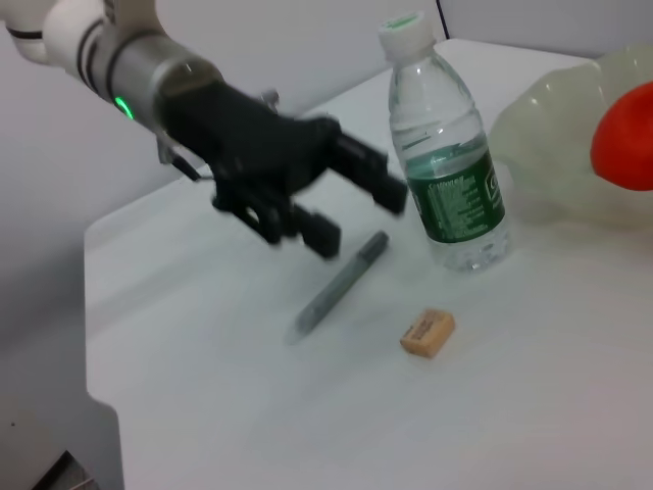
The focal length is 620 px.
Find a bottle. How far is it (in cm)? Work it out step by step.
Location: (444, 174)
Edge pixels: (398, 156), (482, 128)
Span in the image = √((482 − 398)² + (156 − 128)²) = 89 px
Real span ≈ 5.7 cm
Depth = focal length × real span ÷ span in the image = 620 × 5.7 ÷ 89 = 39.7 cm
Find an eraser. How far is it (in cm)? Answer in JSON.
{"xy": [428, 333], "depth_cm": 39.7}
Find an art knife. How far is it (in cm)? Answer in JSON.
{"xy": [339, 287], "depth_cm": 48.2}
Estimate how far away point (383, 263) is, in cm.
50.2
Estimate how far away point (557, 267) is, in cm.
42.0
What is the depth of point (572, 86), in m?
0.52
